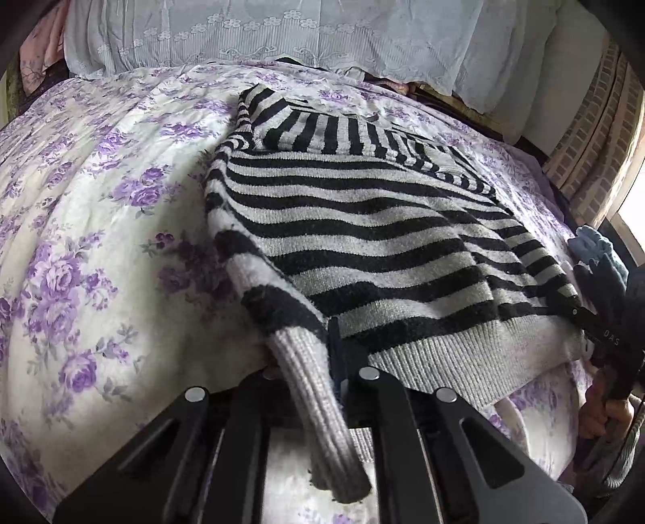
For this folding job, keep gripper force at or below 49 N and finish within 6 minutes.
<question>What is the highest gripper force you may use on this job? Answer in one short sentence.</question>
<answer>The highest gripper force I may use is 49 N.</answer>
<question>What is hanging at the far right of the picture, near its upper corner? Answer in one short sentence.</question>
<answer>It looks like a brown and beige patterned curtain.</answer>
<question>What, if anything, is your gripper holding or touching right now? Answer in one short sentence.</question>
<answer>My gripper appears to be touching or gripping the lower edge of the black and white striped sweater.</answer>
<question>Can you tell me which is farther away, the striped sweater located at (363, 225) or the surface at (376, 277)? Return JSON.</question>
<answer>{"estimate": "striped sweater located at (363, 225)"}</answer>
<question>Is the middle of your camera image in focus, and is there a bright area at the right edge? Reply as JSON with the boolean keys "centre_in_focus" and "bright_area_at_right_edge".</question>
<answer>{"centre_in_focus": true, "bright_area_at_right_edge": true}</answer>
<question>From where this photo was taken, how far away is the surface at (239, 132), in metres? Return JSON.</question>
<answer>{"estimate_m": 0.206}</answer>
<question>Camera-to-surface at (282, 346) range, in metres? Return JSON.</question>
<answer>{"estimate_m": 0.076}</answer>
